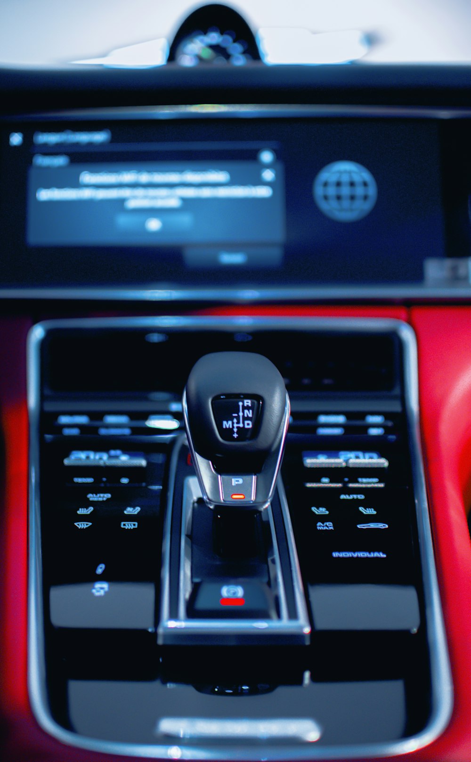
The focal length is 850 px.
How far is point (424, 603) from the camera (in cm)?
48.4
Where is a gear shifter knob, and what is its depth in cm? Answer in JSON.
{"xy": [236, 426], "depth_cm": 45.4}
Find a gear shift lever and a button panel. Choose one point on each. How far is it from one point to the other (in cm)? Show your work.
Gear shift lever: pixel (226, 539), depth ≈ 49.0 cm
Button panel: pixel (102, 526), depth ≈ 51.0 cm
Difference in the image plane ≈ 7.5 cm
Depth difference = 51.0 − 49.0 = 2.0 cm
Total distance = √(difference in the image plane² + depth difference²) = √(7.5² + 2.0²) = 7.8 cm
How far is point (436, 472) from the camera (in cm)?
54.1
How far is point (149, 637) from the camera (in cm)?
46.3
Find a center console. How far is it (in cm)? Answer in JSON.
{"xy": [224, 566], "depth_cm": 48.7}
